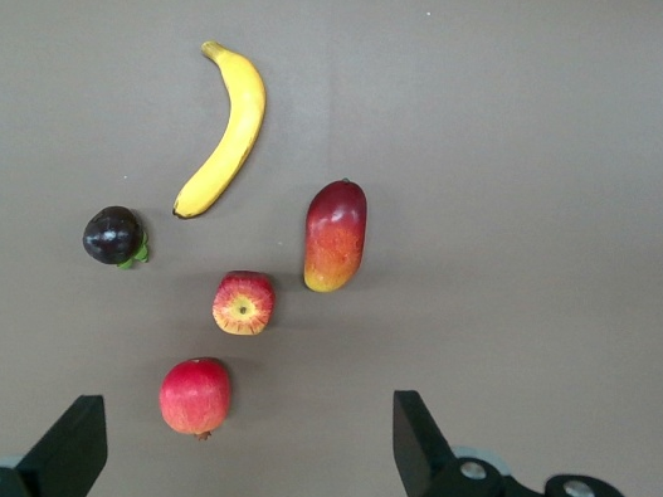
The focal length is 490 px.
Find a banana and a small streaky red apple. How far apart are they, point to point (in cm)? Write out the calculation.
Banana: at (244, 84), depth: about 50.5 cm
Small streaky red apple: at (244, 301), depth: about 49.7 cm
Difference in the image plane: about 22.3 cm
Depth difference = 50.5 - 49.7 = 0.8 cm
Straight-line distance = sqrt(difference in the image plane^2 + depth difference^2) = sqrt(22.3^2 + 0.8^2) = 22.3 cm
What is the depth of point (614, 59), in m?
0.520
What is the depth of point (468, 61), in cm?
52.3
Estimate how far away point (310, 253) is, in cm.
51.3
